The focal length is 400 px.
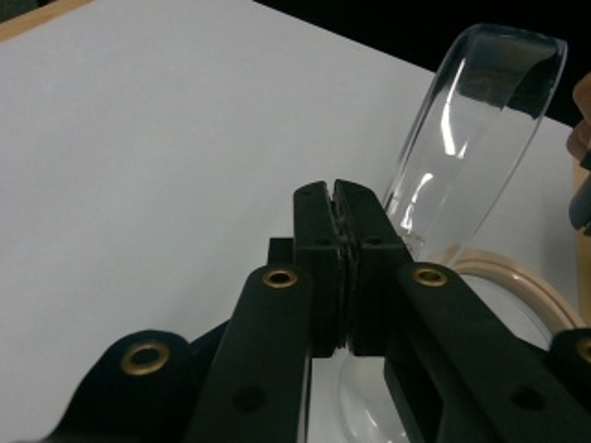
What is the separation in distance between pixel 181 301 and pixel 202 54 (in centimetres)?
27.0

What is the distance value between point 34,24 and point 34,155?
18.1 centimetres

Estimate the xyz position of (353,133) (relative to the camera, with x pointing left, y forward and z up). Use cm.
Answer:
(-5.2, 36.0, 7.9)

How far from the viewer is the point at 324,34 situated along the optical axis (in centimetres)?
47.5

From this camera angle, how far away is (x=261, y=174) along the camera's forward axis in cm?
30.6

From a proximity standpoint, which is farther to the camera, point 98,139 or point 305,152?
point 305,152

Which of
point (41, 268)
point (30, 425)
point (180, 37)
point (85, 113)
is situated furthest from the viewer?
point (180, 37)

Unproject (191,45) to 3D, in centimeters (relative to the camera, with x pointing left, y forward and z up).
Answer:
(10.5, 40.4, 17.8)

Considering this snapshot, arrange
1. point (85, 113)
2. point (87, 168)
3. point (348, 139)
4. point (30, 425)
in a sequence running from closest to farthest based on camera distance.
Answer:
point (30, 425) → point (87, 168) → point (85, 113) → point (348, 139)

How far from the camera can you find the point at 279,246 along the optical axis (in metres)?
0.10

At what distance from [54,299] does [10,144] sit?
0.431 ft

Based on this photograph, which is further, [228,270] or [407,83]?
[407,83]

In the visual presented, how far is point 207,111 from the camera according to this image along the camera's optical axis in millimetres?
341

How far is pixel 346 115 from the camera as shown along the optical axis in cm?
37.5

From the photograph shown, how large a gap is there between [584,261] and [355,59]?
29.9 centimetres

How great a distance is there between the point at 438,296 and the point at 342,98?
0.35 metres

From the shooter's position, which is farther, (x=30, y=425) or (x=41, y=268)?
(x=41, y=268)

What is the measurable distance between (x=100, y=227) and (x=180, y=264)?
0.183 ft

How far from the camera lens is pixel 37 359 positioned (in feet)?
0.65

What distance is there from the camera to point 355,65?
43.9cm

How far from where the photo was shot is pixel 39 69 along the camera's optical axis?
335 millimetres

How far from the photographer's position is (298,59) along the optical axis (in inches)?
16.69

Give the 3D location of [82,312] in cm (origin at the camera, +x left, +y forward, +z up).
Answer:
(11.4, 21.5, -4.9)
